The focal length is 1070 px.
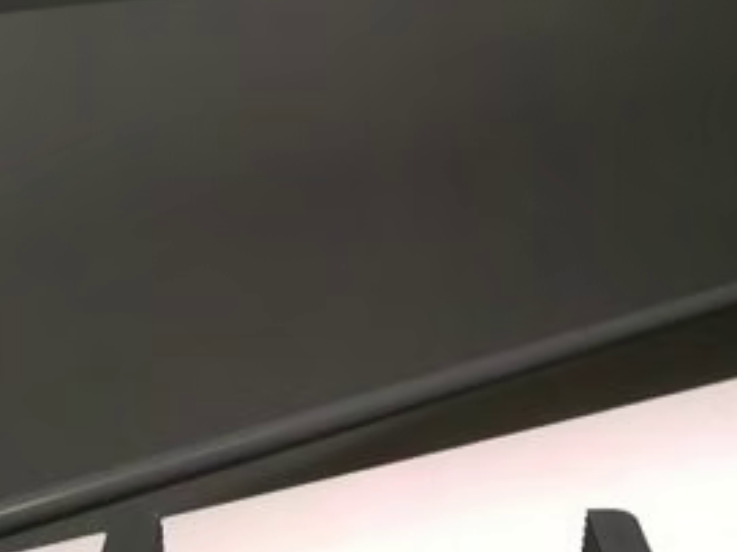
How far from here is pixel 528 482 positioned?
47.2cm

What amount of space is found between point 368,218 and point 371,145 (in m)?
0.070

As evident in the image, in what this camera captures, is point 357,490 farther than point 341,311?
No

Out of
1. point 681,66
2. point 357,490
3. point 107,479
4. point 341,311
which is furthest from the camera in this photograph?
point 681,66

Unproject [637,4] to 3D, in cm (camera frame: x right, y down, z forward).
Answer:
(27.5, -27.9, 109.9)

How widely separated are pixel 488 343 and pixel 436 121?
24.9 centimetres

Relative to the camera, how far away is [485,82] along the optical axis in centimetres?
102.7

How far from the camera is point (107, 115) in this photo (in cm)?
84.9

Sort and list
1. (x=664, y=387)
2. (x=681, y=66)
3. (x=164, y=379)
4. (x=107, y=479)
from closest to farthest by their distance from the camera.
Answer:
(x=107, y=479) < (x=164, y=379) < (x=681, y=66) < (x=664, y=387)

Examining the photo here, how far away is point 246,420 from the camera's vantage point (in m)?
0.994

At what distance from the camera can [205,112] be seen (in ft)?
2.921

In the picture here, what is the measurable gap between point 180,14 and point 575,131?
0.443 m

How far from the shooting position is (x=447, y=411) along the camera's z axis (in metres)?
1.060

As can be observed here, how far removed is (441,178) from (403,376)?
20.3 centimetres

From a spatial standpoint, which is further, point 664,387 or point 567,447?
point 664,387

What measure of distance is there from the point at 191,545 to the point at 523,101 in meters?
0.716

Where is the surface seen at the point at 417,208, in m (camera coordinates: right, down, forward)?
(0.046, -0.066, 1.027)

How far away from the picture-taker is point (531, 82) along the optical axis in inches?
41.58

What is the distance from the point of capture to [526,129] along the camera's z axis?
1067 mm

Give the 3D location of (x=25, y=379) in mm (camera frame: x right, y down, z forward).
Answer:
(-285, 86, 876)

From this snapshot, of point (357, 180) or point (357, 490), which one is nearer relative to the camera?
point (357, 490)

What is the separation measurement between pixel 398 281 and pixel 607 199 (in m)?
0.265

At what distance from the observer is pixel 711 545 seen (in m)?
0.421
